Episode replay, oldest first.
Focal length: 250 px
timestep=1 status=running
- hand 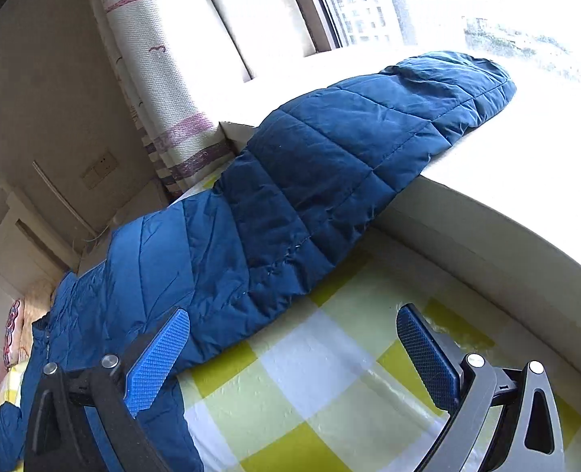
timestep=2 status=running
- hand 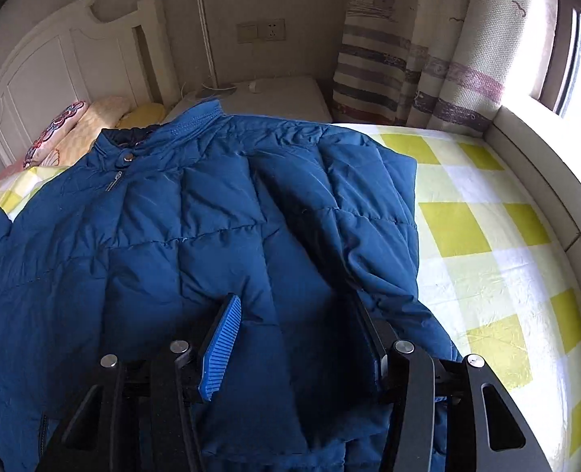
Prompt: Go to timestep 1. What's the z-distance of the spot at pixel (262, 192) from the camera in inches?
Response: 7.5

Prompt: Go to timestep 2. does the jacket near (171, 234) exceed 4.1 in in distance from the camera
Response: yep

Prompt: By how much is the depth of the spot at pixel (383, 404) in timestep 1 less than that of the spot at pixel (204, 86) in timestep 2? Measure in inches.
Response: 26.0

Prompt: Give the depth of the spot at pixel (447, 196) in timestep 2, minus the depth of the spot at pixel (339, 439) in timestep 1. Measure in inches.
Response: 3.5

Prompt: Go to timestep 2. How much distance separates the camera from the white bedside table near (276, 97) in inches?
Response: 26.7

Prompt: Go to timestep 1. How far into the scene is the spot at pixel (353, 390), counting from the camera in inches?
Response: 5.0

